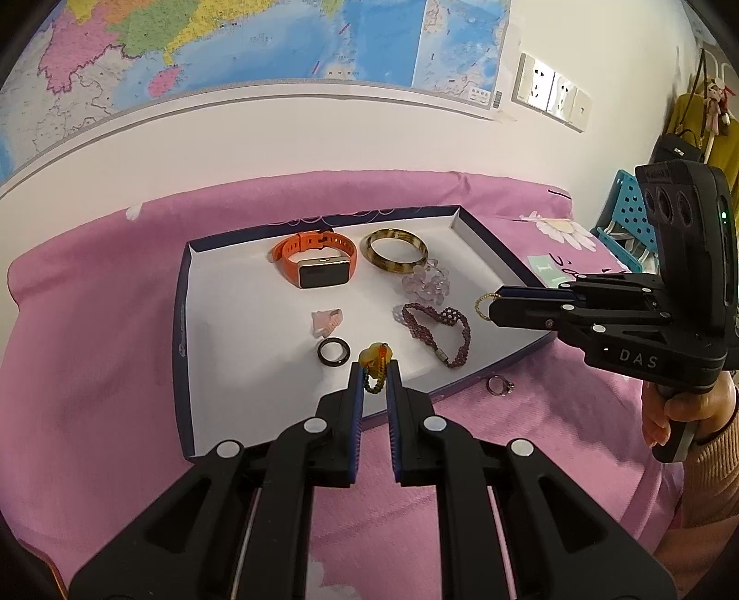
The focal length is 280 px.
Operator: Compute the depth of pixel x=370, y=357 in camera coordinates.
Options: 5.9 centimetres | 12.9 centimetres
Robot: 12.9 centimetres
Operator: Quick one: depth of pixel x=276, y=114?
Options: 11.5 centimetres | 5.4 centimetres | 2.5 centimetres | 24.3 centimetres
Robot: 24.3 centimetres
Operator: Which is closer to where the photo was taken from, pixel x=203, y=408 or pixel x=215, y=216?
Options: pixel x=215, y=216 | pixel x=203, y=408
Robot: pixel x=203, y=408
Operator: camera to pixel x=371, y=452 distance pls
Options: 14.8 centimetres | 32.5 centimetres
Robot: 14.8 centimetres
